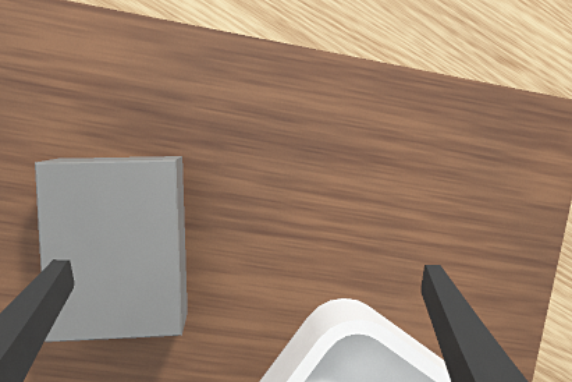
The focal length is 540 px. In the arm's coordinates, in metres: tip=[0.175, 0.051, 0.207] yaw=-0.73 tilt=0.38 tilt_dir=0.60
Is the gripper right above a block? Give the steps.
Block: at (116, 244)
Going straight down, the gripper lands at: (240, 213)
Offset right in the picture ≈ -0.054 m
Offset up in the picture ≈ -0.008 m
Picture right, in the arm's axes = (cos(yaw), sin(yaw)) = (cos(-0.73), sin(-0.73)) = (0.745, -0.667)
Picture up, in the arm's axes = (-sin(yaw), cos(yaw)) = (0.667, 0.745)
Move = offset right · picture right + offset up · picture up = -0.054 · (0.745, -0.667) + (-0.008) · (0.667, 0.745) = (-0.046, 0.030) m
New position = tip + move = (0.175, 0.051) + (-0.046, 0.030) = (0.129, 0.081) m
Length of the move = √((-0.046)² + 0.030²) = 0.055 m
Lined up (within 0.02 m)? 0.055 ≥ 0.02, so no
